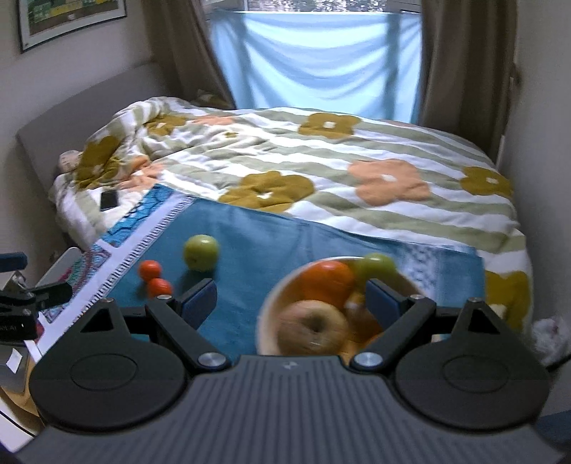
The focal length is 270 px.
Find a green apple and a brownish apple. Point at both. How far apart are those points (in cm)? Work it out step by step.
Green apple: pixel (200, 251), depth ≈ 34.7 cm
Brownish apple: pixel (312, 326), depth ≈ 23.3 cm
Offset across the image ≈ 15.2 cm
Depth offset = 34.7 - 23.3 = 11.4 cm
Total distance = √(offset across the image² + depth offset²) = √(15.2² + 11.4²) = 19.0 cm
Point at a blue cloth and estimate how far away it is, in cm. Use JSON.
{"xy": [257, 246], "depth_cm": 40.5}
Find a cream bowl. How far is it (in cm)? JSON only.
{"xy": [266, 310], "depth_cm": 28.3}
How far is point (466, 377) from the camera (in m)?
0.042
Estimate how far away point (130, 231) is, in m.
0.447
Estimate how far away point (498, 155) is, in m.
1.035
